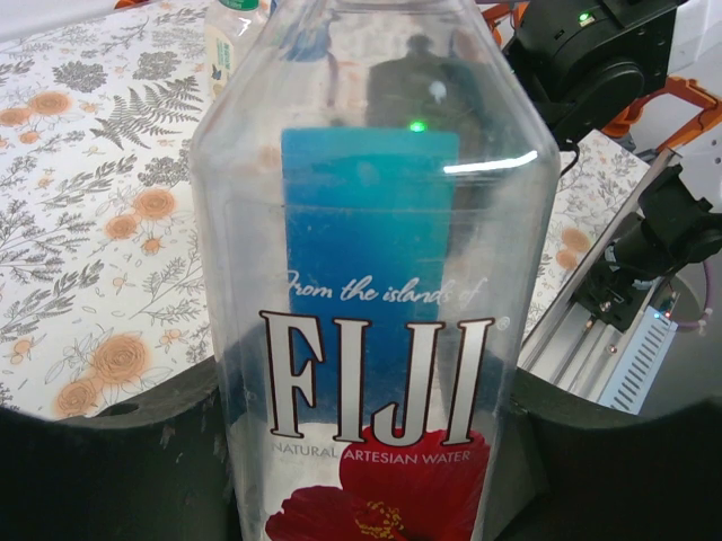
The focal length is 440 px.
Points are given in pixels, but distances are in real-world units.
dist the point at (306, 410) to the point at (93, 203): 47.5 cm
measured depth of the point at (617, 167): 67.2 cm
the point at (255, 384) ↔ the point at (82, 311) distance: 39.5 cm
the point at (82, 311) depth estimate: 39.1 cm
camera-to-point at (296, 525) distance: 7.9 cm
the point at (93, 203) distance from viewpoint: 45.2 cm
the point at (221, 477) range from camera: 8.4 cm
distance from camera to the point at (306, 410): 6.7 cm
